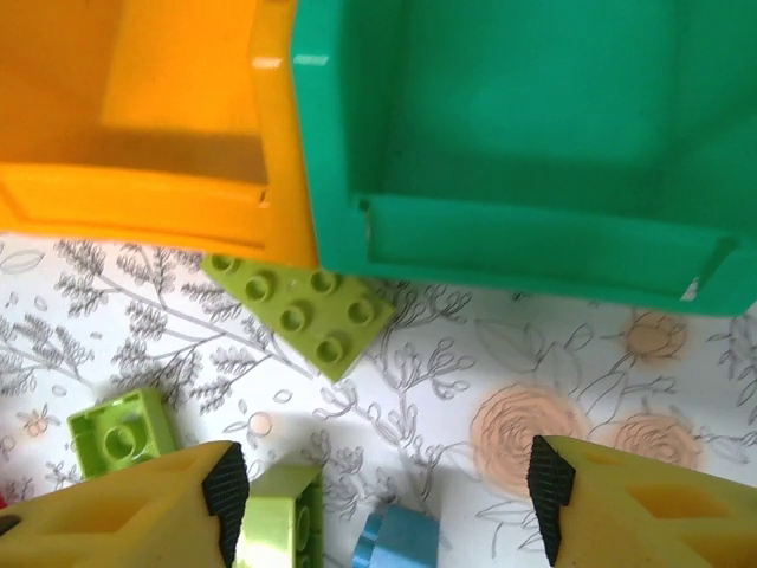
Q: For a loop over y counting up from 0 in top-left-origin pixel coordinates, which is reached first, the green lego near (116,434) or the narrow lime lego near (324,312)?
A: the narrow lime lego
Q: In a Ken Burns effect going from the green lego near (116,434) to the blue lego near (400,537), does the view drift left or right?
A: right
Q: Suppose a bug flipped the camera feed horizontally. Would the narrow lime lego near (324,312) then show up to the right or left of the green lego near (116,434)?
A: left
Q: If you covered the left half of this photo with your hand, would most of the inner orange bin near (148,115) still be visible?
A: no
